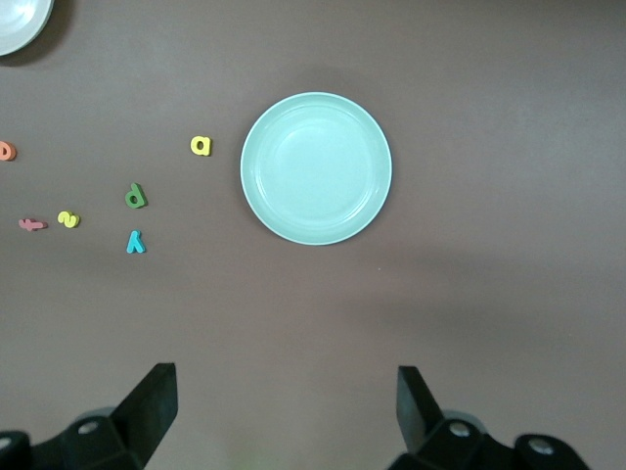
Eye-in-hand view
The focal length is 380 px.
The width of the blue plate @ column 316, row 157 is 0.197m.
